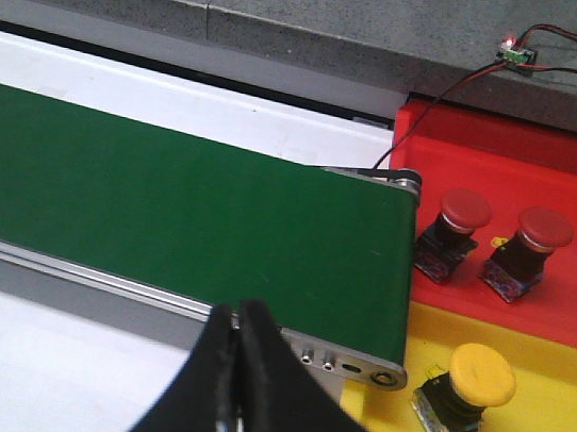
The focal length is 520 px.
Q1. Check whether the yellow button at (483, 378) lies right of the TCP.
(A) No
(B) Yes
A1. (B) Yes

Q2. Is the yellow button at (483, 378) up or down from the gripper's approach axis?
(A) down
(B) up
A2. (A) down

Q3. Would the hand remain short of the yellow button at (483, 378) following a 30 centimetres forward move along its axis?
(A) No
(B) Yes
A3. (A) No

